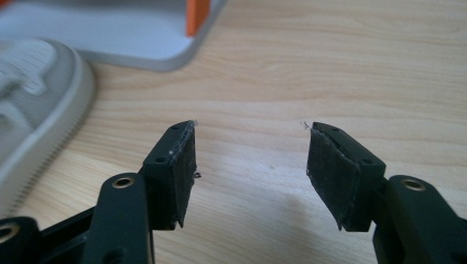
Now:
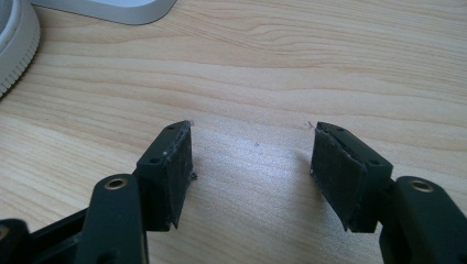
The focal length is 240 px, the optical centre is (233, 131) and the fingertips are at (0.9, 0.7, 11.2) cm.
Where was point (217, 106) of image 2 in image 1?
[237, 136]
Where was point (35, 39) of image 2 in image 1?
[90, 88]
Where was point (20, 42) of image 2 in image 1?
[79, 92]
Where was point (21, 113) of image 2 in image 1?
[84, 150]
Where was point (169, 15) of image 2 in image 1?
[194, 61]
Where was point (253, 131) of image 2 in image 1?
[268, 156]
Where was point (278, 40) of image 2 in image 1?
[286, 75]
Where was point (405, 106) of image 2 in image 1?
[402, 127]
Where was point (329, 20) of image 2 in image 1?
[331, 54]
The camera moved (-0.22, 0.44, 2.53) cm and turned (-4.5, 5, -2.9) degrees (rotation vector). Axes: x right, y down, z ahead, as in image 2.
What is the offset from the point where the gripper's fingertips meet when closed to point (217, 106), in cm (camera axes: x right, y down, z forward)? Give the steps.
In image 1: (237, 136)
Lens distortion: small
Without the rotation = (237, 136) rotated by (4.5, -5, 2.9) degrees = (216, 117)
Shift in y = 117 - 106 = 11 px
Pixels from centre = 117 - 131 = -14 px
Depth = (focal length · move down - pixels from centre · move ahead) / shift = (240 · 0.44 - (-14) · 2.53) / 11 = (105.6 - (-35.42)) / 11 = 141.02 / 11 = 12.8 cm
Right of the camera = (x - centre x) · depth / focal length = (217 - 233) · 12.8 / 240 = -0.9 cm
Down from the camera = (y - centre y) · depth / focal length = (106 - 131) · 12.8 / 240 = -1.3 cm
Offset = (right, down, depth) - fingertips = (-0.9, -1.3, 12.8) - (0.9, 0.7, 11.2) = (-1.8, -2.0, 1.6) cm
Would closing now pinch that exact spot? no
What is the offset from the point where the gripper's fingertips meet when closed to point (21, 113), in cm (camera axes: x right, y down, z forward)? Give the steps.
In image 1: (84, 150)
Lens distortion: small
Without the rotation = (84, 150) rotated by (4.5, -5, 2.9) degrees = (53, 123)
Shift in x = 53 - 21 = 32 px
Pixels from centre = 53 - 233 = -180 px
Depth = (focal length · move right - pixels from centre · move ahead) / shift = (240 · (-0.22) - (-180) · 2.53) / 32 = (-52.8 - (-455.4)) / 32 = 402.6 / 32 = 12.6 cm
Right of the camera = (x - centre x) · depth / focal length = (21 - 233) · 12.6 / 240 = -11.1 cm
Down from the camera = (y - centre y) · depth / focal length = (113 - 131) · 12.6 / 240 = -0.9 cm
Offset = (right, down, depth) - fingertips = (-11.1, -0.9, 12.6) - (0.9, 0.7, 11.2) = (-12.0, -1.6, 1.4) cm
Would closing now pinch that exact spot? no
